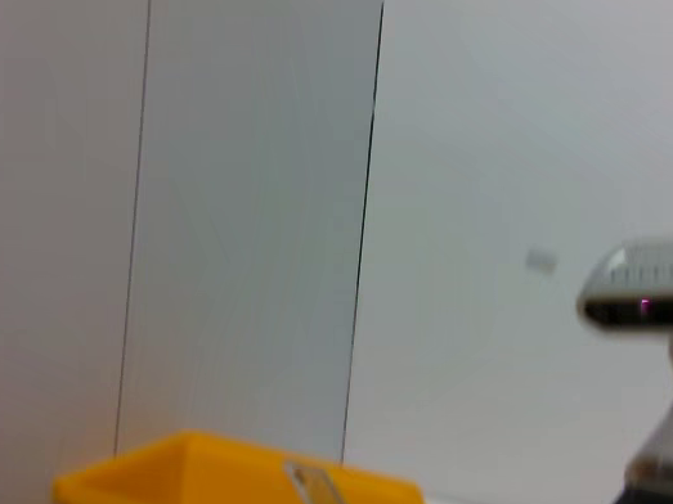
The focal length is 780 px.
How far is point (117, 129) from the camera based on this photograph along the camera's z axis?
0.487 m

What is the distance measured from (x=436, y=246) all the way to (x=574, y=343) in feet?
0.563

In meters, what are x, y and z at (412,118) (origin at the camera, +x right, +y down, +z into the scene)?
(0.082, -0.145, 0.853)

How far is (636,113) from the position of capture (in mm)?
778

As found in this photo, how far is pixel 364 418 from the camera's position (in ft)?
2.884

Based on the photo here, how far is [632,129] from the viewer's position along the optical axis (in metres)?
0.779

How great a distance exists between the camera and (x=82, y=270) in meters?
0.471

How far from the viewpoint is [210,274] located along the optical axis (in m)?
0.603

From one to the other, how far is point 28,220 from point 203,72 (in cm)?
19.4

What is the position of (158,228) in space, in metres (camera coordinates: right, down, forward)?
(-0.122, -0.016, 0.536)

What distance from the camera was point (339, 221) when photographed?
2.687ft

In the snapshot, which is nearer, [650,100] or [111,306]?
[111,306]

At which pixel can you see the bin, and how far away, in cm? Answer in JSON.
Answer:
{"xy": [243, 500], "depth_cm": 56.0}

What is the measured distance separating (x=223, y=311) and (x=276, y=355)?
10.9 centimetres

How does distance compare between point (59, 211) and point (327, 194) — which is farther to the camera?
point (327, 194)

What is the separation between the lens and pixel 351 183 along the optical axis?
32.93 inches

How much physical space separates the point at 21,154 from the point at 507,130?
1.755 ft

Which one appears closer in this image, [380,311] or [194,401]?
[194,401]
